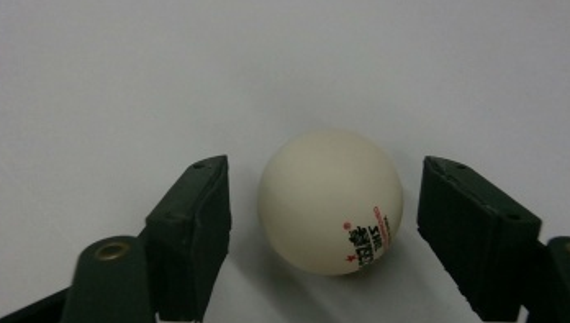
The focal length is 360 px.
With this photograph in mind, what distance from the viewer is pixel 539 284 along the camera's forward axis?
0.205 feet

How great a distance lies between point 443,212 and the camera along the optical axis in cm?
8.3

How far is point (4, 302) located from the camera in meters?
0.10

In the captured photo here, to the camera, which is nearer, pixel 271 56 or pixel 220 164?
pixel 220 164

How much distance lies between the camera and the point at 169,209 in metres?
0.07

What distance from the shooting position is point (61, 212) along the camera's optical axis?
11.4 cm

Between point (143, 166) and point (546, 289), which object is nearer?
point (546, 289)

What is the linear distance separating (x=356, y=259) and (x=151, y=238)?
46mm

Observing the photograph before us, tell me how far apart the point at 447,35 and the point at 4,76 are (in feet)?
0.58

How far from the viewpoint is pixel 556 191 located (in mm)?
121

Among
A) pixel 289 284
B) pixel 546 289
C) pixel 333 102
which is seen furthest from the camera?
pixel 333 102

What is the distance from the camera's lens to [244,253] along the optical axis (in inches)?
4.35

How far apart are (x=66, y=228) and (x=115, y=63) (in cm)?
6.4

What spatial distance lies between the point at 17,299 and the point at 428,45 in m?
0.17

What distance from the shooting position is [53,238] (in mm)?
111

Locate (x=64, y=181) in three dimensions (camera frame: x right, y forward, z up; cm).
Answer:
(-7.2, 11.9, -0.6)

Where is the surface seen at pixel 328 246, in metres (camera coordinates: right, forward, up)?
(0.010, 0.081, -0.020)
